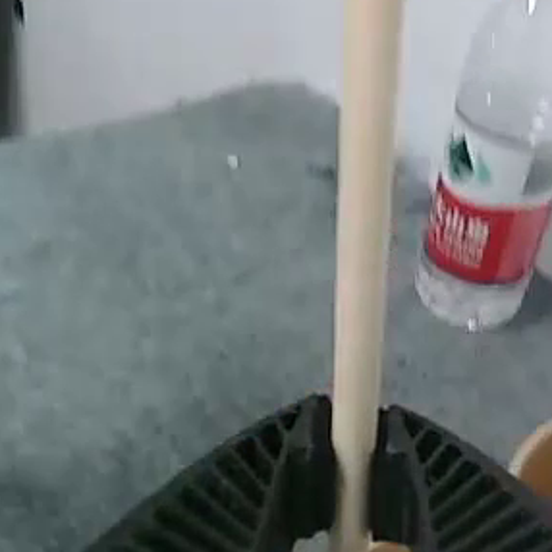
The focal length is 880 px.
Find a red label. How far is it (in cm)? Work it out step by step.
Location: (481, 244)
Opposite edges: (428, 223), (538, 247)
Apparent span = √((538 - 428)² + (247 - 223)²) = 113 px
True span ≈ 5.7 cm
Distance from the camera = focal length × true span / apparent span = 880 × 5.7 / 113 = 44.4 cm
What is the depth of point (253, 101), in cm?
61.3
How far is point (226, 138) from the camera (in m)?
0.575
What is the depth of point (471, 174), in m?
0.415
